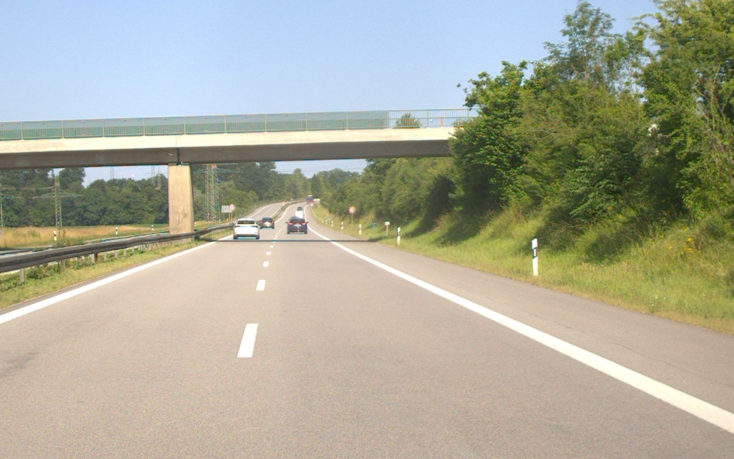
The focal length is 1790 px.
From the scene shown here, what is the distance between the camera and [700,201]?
162ft

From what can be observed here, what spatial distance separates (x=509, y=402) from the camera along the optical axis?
14460 millimetres

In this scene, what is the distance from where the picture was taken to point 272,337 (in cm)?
2194

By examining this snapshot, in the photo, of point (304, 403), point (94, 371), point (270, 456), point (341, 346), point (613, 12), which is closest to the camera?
point (270, 456)

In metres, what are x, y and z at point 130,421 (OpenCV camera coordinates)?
(-1.75, 1.40, 13.17)

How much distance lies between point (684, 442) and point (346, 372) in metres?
5.47

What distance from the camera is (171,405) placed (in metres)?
14.2

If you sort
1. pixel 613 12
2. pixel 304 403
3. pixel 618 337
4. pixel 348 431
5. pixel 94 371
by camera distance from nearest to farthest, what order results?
pixel 348 431 < pixel 304 403 < pixel 94 371 < pixel 618 337 < pixel 613 12

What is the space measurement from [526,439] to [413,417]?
4.87 ft

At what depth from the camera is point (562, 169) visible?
2817 inches

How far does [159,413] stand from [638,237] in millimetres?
40003

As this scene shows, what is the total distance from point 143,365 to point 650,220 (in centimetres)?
3760

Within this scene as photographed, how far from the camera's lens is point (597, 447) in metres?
11.9

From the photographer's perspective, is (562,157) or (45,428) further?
(562,157)

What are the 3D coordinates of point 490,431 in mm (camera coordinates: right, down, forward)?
(865, 1399, 12536)

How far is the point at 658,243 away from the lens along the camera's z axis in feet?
161

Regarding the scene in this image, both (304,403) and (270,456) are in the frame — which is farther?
(304,403)

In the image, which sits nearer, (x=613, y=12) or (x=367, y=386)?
(x=367, y=386)

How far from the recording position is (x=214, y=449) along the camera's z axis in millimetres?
11512

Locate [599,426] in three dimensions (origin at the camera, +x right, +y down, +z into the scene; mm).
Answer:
(1668, 1402, 12910)

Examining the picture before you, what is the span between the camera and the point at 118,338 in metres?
21.6

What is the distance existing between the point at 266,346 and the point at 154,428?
792cm

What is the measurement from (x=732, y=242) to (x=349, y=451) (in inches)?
1108
